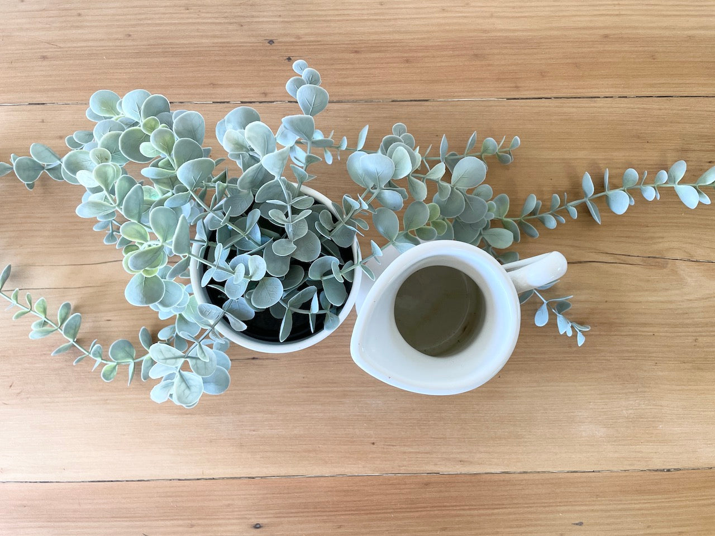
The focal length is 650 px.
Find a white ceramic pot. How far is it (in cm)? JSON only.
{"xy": [277, 344], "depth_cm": 43.7}
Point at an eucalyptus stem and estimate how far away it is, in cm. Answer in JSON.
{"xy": [597, 196], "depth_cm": 54.7}
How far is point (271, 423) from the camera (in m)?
0.55
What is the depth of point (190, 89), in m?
0.56
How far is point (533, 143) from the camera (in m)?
0.57
